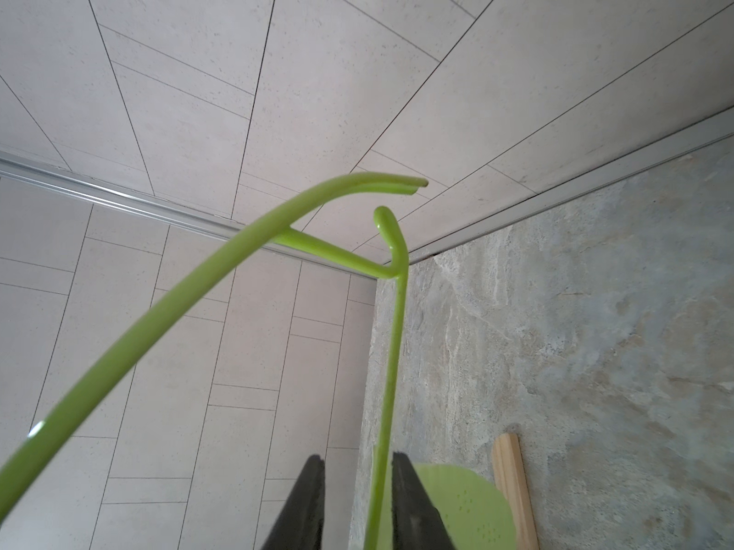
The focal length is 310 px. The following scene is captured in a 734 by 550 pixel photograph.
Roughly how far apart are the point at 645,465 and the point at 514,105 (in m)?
0.297

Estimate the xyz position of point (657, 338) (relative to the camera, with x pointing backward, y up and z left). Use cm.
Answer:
(-25.6, -4.8, -23.3)

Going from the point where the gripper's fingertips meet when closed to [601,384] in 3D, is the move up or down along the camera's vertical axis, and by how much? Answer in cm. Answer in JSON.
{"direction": "down", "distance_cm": 3.7}

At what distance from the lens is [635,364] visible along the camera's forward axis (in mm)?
264

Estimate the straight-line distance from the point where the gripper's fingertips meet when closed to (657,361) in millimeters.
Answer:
283

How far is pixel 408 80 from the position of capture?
279 mm

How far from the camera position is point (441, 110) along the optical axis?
307 millimetres

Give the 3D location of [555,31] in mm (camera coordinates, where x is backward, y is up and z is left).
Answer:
(-225, 154, -128)

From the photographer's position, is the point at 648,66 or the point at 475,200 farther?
the point at 475,200

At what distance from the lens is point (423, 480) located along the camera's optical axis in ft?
0.717

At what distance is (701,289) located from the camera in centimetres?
24.1

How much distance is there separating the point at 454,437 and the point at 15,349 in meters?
0.692

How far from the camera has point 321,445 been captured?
64.7cm

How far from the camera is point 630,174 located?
30.2 cm

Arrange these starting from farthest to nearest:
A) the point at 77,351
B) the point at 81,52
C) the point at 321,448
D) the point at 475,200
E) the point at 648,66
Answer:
the point at 321,448 → the point at 77,351 → the point at 475,200 → the point at 81,52 → the point at 648,66

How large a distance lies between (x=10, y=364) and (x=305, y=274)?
0.507 m

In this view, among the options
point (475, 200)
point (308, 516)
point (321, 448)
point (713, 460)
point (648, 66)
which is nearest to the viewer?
point (308, 516)

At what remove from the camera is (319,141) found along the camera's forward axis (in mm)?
369

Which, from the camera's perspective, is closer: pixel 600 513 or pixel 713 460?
pixel 713 460

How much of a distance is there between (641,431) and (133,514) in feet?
2.356

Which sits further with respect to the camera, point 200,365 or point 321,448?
point 321,448

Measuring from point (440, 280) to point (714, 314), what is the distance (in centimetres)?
31.2

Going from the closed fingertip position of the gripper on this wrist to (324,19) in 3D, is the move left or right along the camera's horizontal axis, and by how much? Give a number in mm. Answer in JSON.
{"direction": "left", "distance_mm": 29}

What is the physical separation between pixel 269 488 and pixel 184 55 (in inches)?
26.00

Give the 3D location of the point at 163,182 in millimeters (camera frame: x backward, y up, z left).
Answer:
(-506, 143, 340)

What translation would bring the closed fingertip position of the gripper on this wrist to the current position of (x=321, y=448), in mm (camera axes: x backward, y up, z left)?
(-553, -297, 95)

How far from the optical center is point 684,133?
10.73 inches
